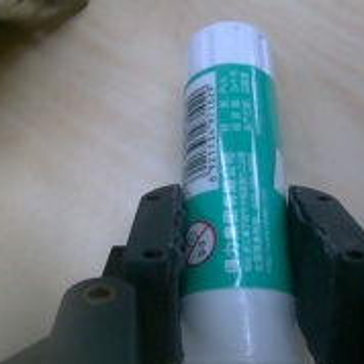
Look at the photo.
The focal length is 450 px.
What's the 3D distance the glue stick seen at (234,146) to the point at (136,6)? (in m) Answer: 0.090m
What's the 3D distance the point at (344,361) to the point at (359,148)? (in m) Answer: 0.073m
What's the 3D distance the point at (76,250) to the point at (246,156)? (in m) Answer: 0.056m
What's the 3D distance the point at (236,213) to the point at (240,363)? (in m) Answer: 0.028m
I'd like the distance from the camera to the point at (344,361). (in m) Answer: 0.073m
Depth check: which is nearer the camera, the point at (136,6) or the glue stick seen at (234,146)? Answer: The glue stick seen at (234,146)
How far off is the point at (240,363) from whoever took this picture? (in m) Answer: 0.077m
